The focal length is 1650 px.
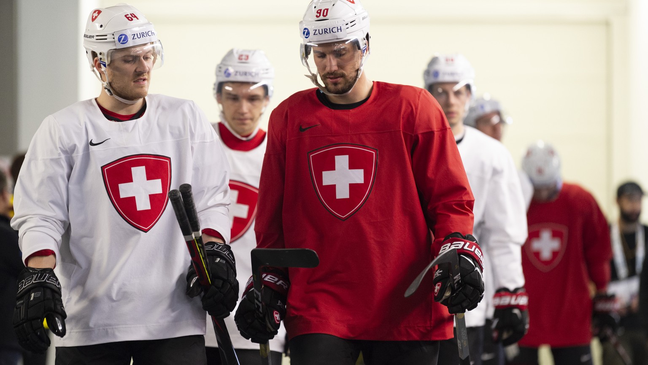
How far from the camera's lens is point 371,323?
5.41 meters

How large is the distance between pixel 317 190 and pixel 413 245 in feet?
1.24

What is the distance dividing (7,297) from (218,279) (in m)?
4.03

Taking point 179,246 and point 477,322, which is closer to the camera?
point 179,246

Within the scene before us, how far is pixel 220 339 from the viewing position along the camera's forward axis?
594 centimetres

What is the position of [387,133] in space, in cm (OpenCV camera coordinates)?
(21, -17, 555)

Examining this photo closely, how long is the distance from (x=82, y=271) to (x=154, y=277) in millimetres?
264

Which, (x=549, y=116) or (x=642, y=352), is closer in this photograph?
(x=642, y=352)

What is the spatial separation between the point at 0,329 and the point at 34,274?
13.4 ft

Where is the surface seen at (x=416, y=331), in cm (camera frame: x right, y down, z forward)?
(30, 49, 542)

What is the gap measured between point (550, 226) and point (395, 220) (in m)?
5.90

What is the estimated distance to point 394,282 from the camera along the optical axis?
5.47 meters

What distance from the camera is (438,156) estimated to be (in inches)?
219

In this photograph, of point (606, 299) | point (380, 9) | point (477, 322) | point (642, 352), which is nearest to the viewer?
point (477, 322)

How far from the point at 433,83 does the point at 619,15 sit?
1006 centimetres

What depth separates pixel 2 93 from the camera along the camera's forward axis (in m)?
17.4

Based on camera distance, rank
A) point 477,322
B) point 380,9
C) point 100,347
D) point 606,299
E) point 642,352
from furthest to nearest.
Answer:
point 380,9 > point 642,352 > point 606,299 > point 477,322 > point 100,347

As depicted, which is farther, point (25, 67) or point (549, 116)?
point (549, 116)

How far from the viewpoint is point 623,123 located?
19031 millimetres

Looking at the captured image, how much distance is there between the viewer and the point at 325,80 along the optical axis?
18.4 ft

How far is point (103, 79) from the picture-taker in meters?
5.86

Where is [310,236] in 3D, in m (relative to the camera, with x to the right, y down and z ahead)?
(-0.05, 0.18, 5.60)

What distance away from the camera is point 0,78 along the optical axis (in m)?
17.4
